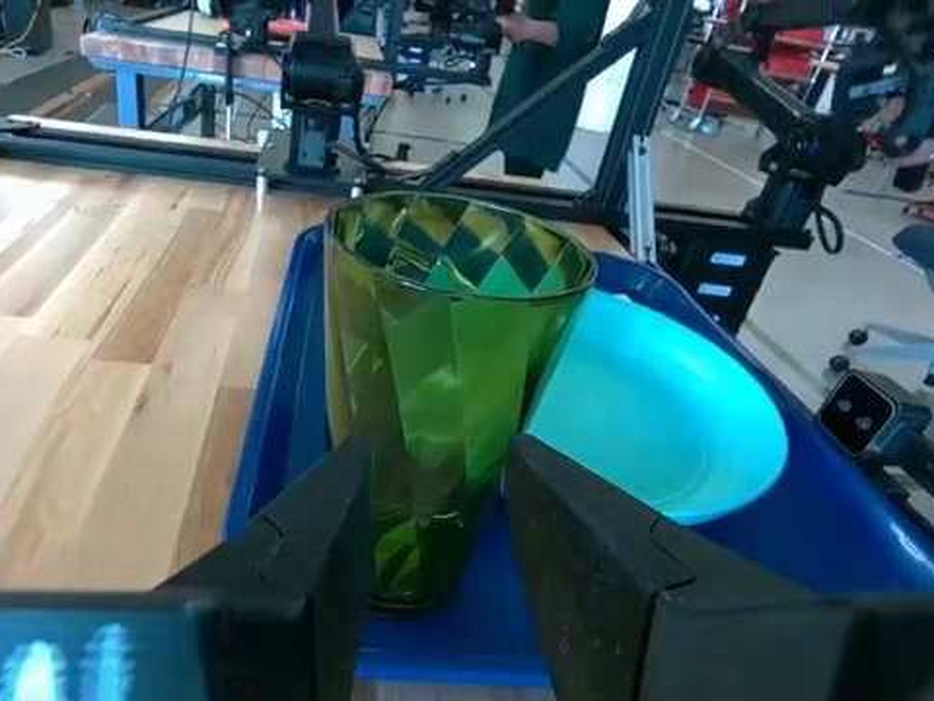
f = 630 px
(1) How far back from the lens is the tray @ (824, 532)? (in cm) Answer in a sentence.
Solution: The scene depth at the tray is 35.2cm.
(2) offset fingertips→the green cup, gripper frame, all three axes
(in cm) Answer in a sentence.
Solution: To land the fingertips on the green cup, translate the gripper 1.5cm to the right, 0.1cm up and 14.4cm forward.
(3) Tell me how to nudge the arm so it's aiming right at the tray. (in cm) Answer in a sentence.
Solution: To line the gripper up with the tray, it should move 23.4cm to the right and 15.8cm down.
